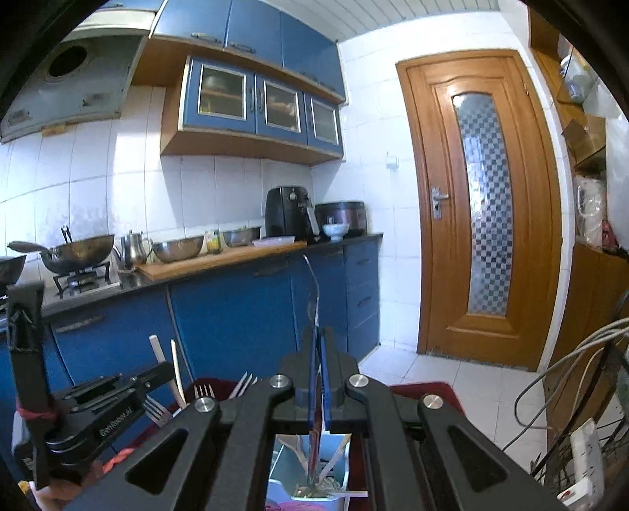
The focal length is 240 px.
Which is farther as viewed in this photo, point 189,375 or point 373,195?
point 373,195

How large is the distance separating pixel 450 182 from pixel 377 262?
0.687m

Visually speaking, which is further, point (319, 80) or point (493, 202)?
point (319, 80)

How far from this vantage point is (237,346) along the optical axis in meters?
0.770

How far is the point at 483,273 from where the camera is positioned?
1.119 metres

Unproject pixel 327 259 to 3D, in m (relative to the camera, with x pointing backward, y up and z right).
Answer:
(-1.111, 0.063, 0.056)

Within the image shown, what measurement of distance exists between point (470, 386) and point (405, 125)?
156.2 cm

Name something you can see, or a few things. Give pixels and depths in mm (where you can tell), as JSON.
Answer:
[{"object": "thin metal utensil", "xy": [318, 310]}, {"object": "caddy", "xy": [283, 464], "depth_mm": 182}]

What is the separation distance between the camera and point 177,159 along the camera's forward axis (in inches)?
38.26

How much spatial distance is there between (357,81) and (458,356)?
197.5cm

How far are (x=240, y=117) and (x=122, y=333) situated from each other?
0.967 meters

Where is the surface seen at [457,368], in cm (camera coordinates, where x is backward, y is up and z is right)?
(-120.3, -58.2, 87.0)

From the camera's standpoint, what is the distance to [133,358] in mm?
491

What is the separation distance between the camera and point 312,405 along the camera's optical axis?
72mm

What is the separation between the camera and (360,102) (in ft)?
4.358

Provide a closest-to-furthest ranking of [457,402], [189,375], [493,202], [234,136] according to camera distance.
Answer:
[457,402] < [189,375] < [234,136] < [493,202]

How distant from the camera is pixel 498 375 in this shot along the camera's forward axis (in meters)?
1.013

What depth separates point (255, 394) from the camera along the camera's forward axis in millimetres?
71
